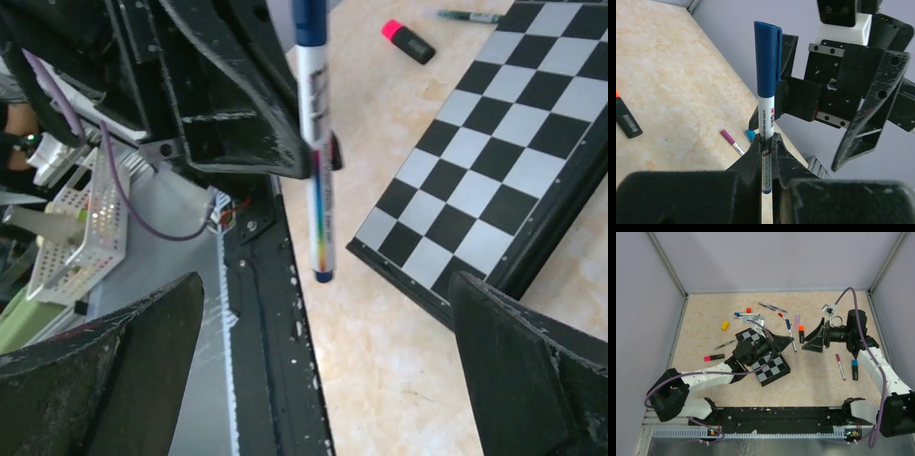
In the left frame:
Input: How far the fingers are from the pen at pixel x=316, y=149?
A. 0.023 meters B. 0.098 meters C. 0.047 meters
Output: C.
